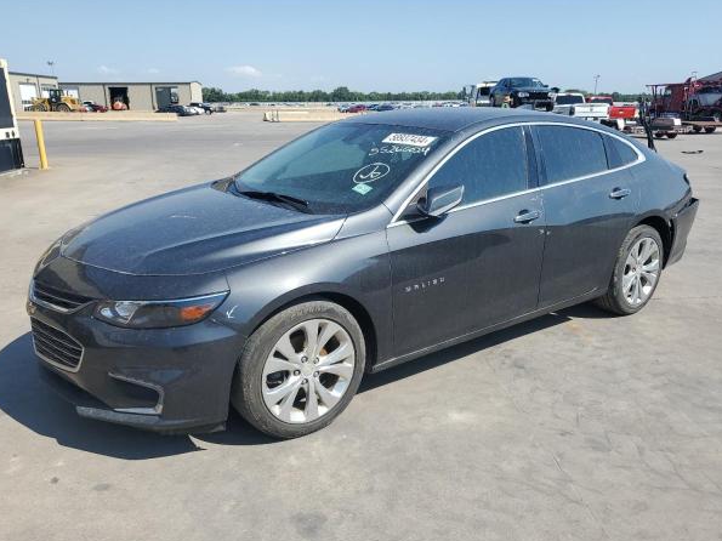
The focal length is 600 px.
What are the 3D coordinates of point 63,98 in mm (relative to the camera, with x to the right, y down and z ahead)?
(-31594, -18241, 63716)

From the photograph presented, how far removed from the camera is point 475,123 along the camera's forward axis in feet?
12.6

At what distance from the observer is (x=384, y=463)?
116 inches

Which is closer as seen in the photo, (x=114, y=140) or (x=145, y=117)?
(x=114, y=140)

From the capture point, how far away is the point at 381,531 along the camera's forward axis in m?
2.49

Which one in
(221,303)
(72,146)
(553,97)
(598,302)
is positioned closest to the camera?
(221,303)

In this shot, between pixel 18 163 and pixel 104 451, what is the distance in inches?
474

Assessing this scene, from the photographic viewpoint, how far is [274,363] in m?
2.97

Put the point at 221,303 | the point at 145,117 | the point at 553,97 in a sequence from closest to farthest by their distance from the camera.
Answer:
the point at 221,303
the point at 553,97
the point at 145,117

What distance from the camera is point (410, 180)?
3.42m

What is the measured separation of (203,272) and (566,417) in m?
2.15

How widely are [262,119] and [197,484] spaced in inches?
2069

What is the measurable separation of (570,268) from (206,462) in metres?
2.74

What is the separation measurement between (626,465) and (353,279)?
1.64 meters

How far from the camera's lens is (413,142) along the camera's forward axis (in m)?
3.73

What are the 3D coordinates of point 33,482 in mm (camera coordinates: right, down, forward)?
(-1532, 990, 2784)

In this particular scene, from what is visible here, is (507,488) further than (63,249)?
No

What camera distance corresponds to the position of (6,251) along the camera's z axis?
6.78 m

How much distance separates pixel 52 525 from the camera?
8.20 feet

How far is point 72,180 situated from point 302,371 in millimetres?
11179

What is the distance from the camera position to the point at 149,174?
13258mm

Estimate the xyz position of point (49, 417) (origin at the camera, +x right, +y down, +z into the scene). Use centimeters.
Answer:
(-174, 82, 333)

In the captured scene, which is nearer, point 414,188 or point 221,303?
point 221,303
